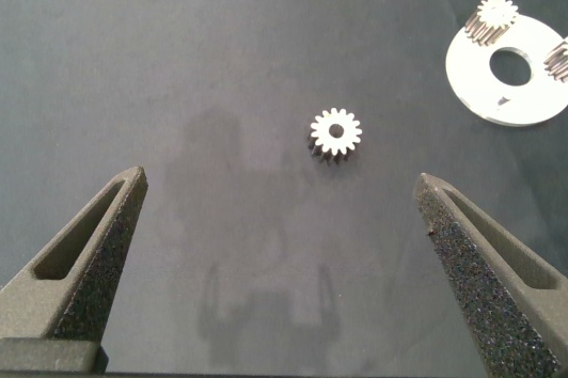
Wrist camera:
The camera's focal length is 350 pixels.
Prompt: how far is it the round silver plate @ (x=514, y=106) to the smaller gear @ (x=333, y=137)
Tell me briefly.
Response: About 20.3 centimetres.

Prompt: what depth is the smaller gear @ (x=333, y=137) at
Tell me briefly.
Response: 36.8 centimetres, roughly.

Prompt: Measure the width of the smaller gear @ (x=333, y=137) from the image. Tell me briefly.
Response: I'd estimate 4.8 centimetres.

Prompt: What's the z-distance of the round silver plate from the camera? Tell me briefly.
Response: Approximately 37.6 centimetres.

